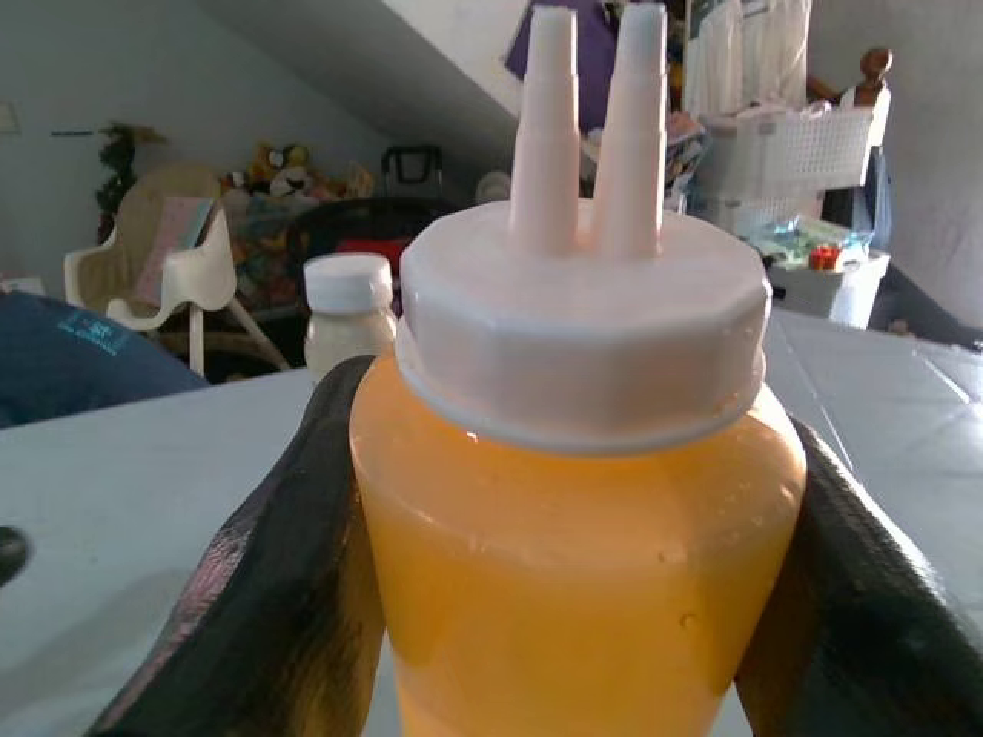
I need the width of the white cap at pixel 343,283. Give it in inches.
About 1.6 inches

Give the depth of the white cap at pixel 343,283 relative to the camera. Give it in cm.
About 27.6 centimetres

